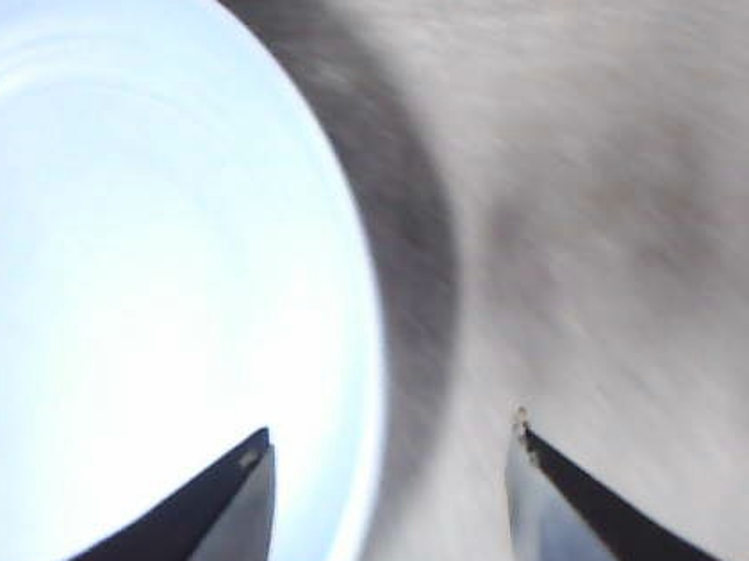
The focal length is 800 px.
What distance along the pointing axis separates the jaws from the blue plate located at 77,260?
Options: 103 mm | 201 mm
103 mm
Sideways and up-down adjustment to point the claw at the blue plate located at 77,260?
Options: right 86 mm, then up 1 mm | left 86 mm, then up 1 mm
left 86 mm, then up 1 mm
